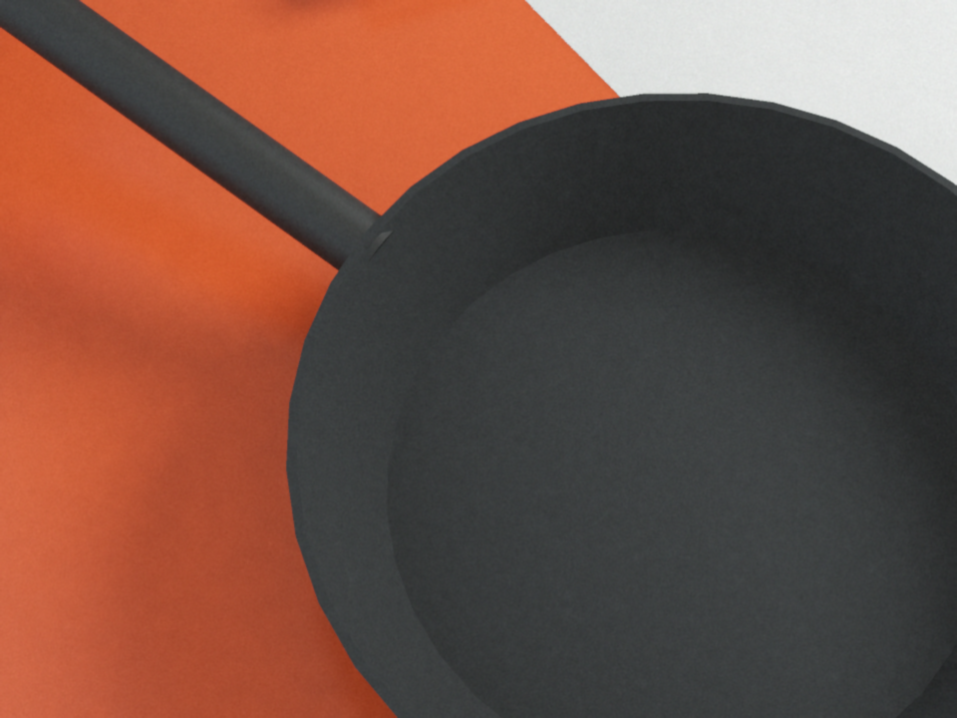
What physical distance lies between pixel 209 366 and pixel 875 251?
0.721ft

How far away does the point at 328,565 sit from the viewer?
0.478m

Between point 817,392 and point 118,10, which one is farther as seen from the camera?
point 118,10

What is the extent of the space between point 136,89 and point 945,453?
0.278 meters

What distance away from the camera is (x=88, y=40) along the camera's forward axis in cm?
53.0

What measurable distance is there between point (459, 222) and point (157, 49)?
0.476ft

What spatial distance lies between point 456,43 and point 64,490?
0.695 feet

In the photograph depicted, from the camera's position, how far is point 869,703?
49.7 centimetres

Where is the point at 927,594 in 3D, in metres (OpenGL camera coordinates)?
(0.136, -0.071, -0.511)

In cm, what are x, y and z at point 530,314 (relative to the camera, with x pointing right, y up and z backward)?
(1.7, 1.5, -55.5)

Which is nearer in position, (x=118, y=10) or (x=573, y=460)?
(x=573, y=460)

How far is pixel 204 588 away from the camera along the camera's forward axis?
1.697 ft

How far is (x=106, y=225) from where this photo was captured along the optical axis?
1.888 feet

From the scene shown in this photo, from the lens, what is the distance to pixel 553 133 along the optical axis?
0.543 metres

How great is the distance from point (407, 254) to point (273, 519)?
9.2cm

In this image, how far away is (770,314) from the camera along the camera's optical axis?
1.820 feet

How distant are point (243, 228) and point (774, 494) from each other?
0.198 m

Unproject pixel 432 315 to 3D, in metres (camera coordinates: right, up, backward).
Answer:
(-0.015, 0.014, -0.546)

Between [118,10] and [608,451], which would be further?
[118,10]

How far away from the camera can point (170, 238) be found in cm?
57.3

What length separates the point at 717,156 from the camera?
553mm
